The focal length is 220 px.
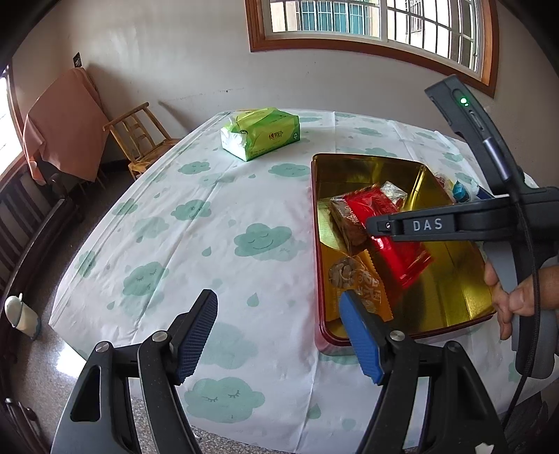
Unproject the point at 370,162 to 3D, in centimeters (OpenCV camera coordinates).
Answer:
(12.7, -10.4, 26.8)

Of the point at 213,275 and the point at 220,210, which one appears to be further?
the point at 220,210

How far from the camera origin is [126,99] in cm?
118.4

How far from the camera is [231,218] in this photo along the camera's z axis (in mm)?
269

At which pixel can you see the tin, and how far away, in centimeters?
(319,244), 17.0 centimeters

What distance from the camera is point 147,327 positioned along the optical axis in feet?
0.575

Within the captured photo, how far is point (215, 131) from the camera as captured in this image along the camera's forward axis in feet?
1.611

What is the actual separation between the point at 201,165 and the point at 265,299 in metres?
0.295

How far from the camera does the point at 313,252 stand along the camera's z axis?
22.7 cm

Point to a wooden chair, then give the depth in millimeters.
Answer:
(140, 140), 1197 millimeters

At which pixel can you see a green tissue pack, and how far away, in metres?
(260, 134), 0.348 metres

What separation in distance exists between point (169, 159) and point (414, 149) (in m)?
0.548

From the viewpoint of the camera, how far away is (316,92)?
101.7 centimetres

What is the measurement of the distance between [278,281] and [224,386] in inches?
4.40

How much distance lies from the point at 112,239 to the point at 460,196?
555 mm

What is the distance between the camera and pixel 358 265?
173 millimetres

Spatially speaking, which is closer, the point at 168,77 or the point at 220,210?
the point at 220,210

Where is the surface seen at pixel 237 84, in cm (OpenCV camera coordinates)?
(-25.6, -94.1, 106.6)

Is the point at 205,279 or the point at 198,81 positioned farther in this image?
the point at 198,81

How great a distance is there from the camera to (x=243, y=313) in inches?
7.35

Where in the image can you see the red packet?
(409,258)
